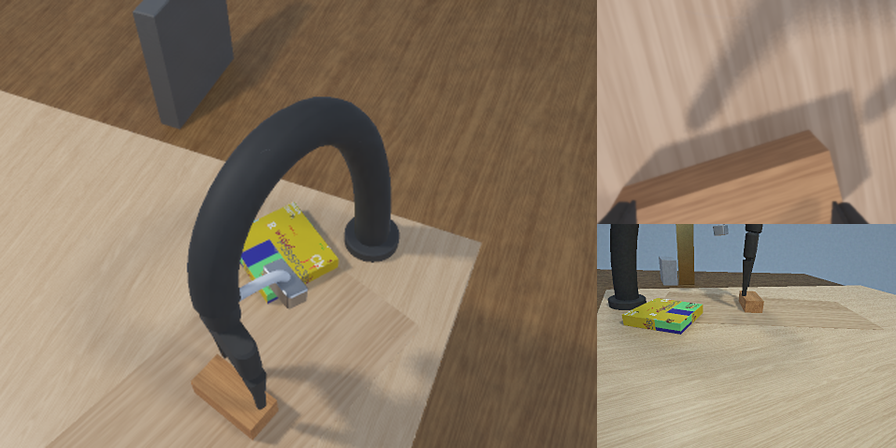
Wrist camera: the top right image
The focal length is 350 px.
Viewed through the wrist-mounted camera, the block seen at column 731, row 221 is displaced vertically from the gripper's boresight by 11 mm down.
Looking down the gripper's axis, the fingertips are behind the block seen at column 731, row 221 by 12 mm.
